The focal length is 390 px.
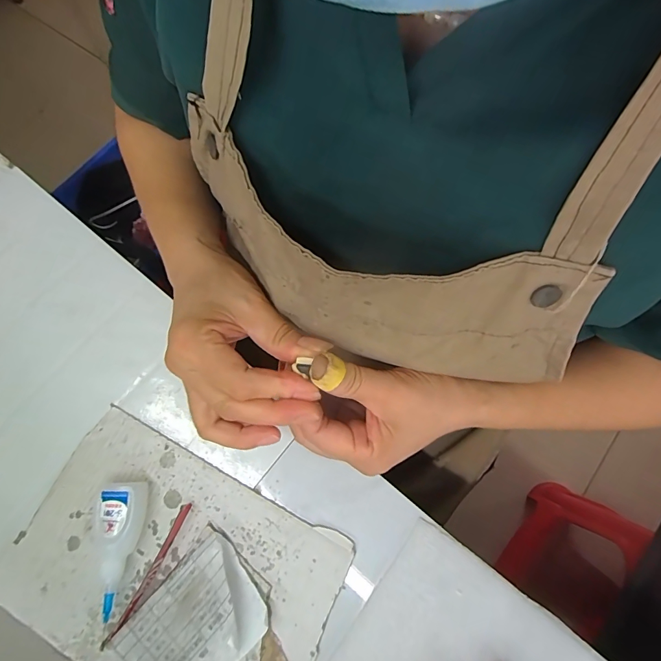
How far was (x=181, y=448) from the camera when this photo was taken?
31.1 centimetres

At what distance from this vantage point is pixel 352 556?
0.934 feet

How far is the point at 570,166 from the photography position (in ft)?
0.486

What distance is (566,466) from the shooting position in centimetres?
106.3

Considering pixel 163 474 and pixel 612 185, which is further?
pixel 163 474

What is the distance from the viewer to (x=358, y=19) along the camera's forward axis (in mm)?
149

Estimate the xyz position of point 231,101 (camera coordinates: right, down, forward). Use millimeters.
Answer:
(-48, -109, 185)

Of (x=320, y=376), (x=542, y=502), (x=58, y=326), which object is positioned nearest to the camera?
(x=320, y=376)

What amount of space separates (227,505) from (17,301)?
26.9 centimetres

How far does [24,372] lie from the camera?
1.113 ft

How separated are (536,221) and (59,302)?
1.265 feet

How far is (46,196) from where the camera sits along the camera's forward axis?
0.385 meters

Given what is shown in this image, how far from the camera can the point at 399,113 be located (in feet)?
0.536

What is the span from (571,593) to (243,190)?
957 millimetres

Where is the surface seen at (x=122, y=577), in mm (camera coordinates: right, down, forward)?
(-152, 181, 284)

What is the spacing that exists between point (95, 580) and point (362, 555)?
0.200m

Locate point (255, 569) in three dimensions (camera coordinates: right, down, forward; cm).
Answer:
(-5.5, 17.5, 28.4)

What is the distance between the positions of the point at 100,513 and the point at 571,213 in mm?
343

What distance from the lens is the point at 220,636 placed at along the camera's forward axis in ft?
0.879

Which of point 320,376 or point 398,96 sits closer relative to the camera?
point 398,96

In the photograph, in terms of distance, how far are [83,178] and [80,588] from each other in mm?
668

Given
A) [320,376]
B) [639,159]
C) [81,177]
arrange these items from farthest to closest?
[81,177] → [320,376] → [639,159]

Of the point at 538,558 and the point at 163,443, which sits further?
the point at 538,558
